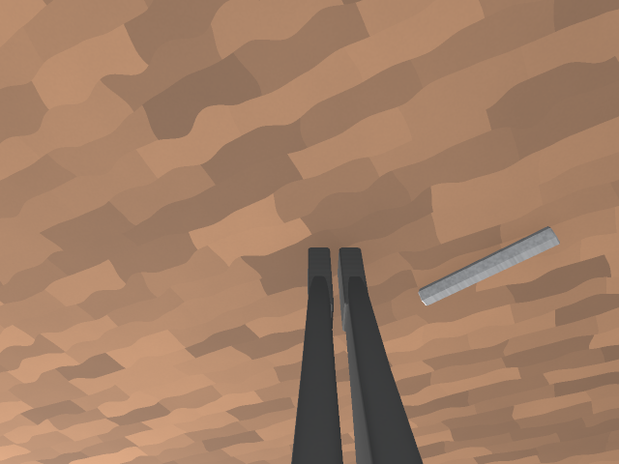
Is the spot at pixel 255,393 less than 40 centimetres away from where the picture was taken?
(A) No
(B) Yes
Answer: B
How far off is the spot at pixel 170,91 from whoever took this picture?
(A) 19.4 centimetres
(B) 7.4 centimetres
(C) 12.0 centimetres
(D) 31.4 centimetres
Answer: C
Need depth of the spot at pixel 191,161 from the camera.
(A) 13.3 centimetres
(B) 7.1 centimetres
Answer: A
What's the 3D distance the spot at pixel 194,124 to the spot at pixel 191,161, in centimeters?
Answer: 1.3 centimetres
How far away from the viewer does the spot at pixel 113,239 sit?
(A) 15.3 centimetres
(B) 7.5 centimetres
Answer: A
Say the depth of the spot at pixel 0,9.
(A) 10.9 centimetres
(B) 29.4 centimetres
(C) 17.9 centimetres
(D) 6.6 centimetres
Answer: A
